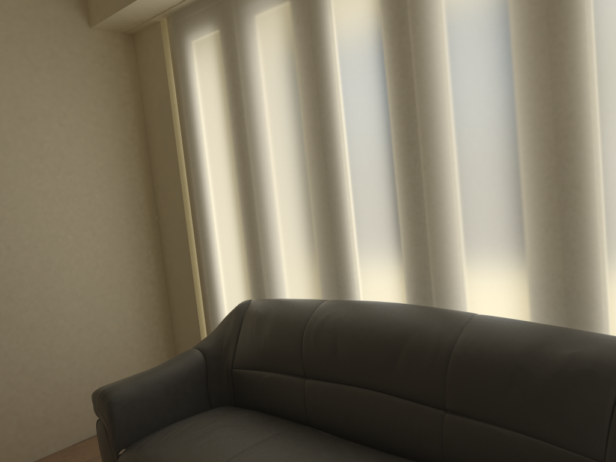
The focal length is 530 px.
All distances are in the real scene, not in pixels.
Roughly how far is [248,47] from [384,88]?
0.92 meters

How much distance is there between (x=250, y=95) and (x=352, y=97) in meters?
0.71

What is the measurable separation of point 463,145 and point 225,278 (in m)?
1.76

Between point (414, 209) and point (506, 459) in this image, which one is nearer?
point (506, 459)

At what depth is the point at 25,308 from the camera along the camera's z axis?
3.14 m

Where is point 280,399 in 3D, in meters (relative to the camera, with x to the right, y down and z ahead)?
(-0.12, 0.76, 2.42)

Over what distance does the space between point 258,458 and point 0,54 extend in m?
2.67

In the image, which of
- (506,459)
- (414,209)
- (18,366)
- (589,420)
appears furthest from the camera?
(18,366)

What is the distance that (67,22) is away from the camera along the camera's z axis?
11.0 ft

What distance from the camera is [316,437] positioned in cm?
213

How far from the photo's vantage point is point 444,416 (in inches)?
73.5

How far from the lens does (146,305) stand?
12.2 feet

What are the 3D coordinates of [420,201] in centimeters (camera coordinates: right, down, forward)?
(49, -13, 231)

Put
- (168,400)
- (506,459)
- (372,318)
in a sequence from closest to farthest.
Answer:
(506,459) → (372,318) → (168,400)

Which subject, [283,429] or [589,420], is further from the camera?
[283,429]

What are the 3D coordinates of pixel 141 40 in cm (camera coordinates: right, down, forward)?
(-112, -129, 361)

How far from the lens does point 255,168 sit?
299 cm

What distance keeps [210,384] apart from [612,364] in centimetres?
182

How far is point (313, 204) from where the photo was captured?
273 cm

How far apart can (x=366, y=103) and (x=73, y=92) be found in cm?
200

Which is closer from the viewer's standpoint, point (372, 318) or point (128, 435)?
point (372, 318)

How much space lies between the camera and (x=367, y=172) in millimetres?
2474

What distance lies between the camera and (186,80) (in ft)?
10.8
